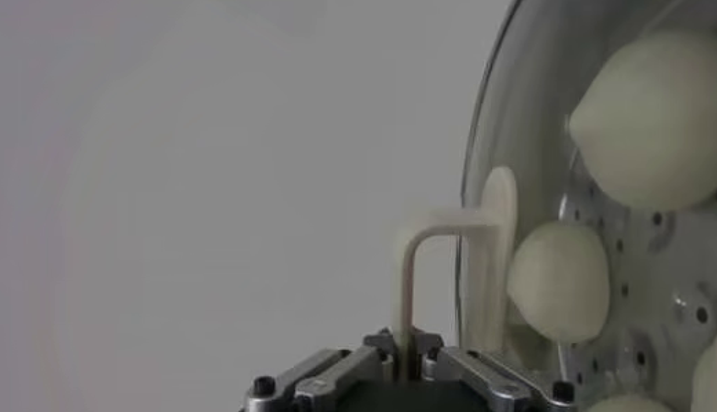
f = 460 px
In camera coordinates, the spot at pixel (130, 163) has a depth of 489 millimeters.
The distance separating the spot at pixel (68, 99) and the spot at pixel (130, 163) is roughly 83 millimeters.
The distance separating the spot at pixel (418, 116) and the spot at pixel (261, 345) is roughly 322 millimeters.
